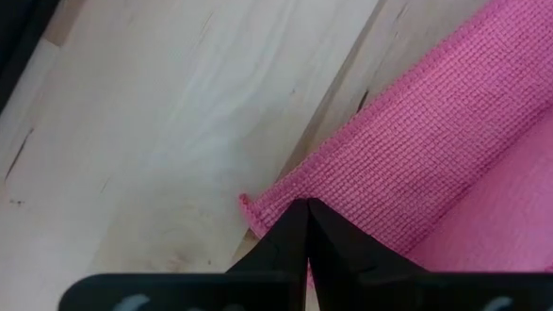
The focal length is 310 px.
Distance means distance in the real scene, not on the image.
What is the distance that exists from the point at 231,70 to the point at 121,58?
1.21 inches

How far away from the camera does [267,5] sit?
85 mm

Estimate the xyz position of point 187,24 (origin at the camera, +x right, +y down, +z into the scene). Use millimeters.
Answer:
(-25, -36, 85)

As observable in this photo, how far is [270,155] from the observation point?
89 mm

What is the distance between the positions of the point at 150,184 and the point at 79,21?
49mm

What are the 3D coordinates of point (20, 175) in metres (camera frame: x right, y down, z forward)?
(-0.075, 0.006, 0.088)

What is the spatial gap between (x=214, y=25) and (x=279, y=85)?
0.024 m

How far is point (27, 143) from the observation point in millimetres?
87

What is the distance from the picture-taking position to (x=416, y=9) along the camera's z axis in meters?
0.086

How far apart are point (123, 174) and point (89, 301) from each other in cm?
5.9

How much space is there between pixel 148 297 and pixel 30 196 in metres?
0.079

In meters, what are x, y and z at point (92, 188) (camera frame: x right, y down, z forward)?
(-0.054, 0.010, 0.089)

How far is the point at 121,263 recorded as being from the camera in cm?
9.1

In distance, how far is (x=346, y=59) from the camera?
0.286 ft

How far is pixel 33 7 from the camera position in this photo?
0.085 meters

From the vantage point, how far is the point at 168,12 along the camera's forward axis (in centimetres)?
8.4

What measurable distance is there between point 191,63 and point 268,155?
34 millimetres

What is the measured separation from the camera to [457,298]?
3.5cm
